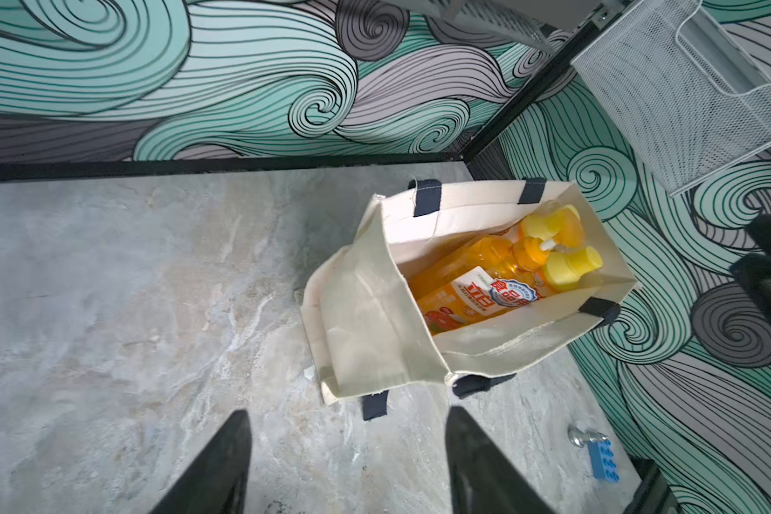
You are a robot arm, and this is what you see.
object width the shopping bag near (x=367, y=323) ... 0.179 m
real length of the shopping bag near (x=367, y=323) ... 0.410 m
